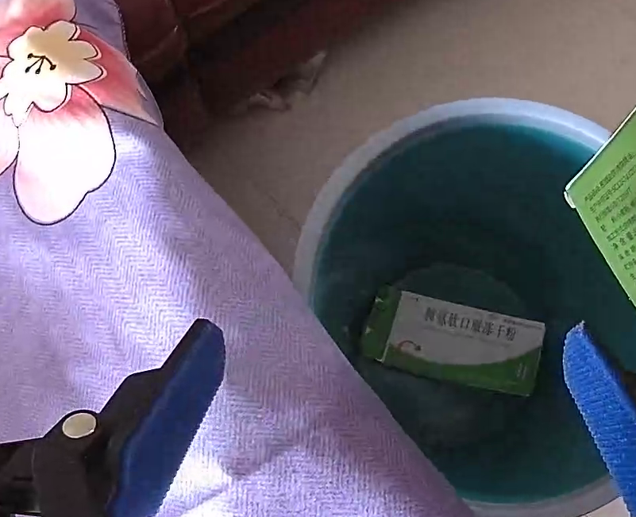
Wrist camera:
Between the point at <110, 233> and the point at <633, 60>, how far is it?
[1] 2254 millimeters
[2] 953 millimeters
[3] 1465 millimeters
2
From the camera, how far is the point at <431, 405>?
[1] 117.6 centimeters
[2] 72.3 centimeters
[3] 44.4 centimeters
3
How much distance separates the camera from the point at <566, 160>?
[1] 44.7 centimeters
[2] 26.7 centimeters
2
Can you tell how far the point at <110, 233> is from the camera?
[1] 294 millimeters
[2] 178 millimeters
2
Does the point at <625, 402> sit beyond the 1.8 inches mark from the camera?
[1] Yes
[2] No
1
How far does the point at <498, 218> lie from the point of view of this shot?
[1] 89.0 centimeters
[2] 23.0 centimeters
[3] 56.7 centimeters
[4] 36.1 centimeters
4
